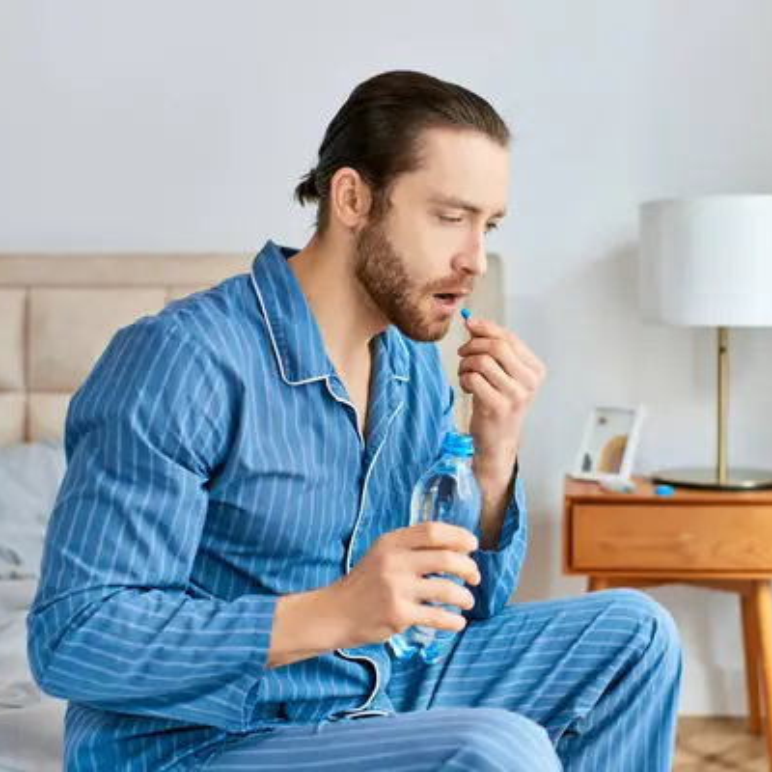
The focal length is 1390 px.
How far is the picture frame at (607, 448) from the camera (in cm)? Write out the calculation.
Opposite edges: (614, 406), (598, 481)
True size ≈ 16.7 cm
Size in pixels = √((614 - 598)² + (481 - 406)²) = 77 px
Distance from the camera = focal length × true size / size in pixels = 1390 × 16.7 / 77 = 301.5 cm
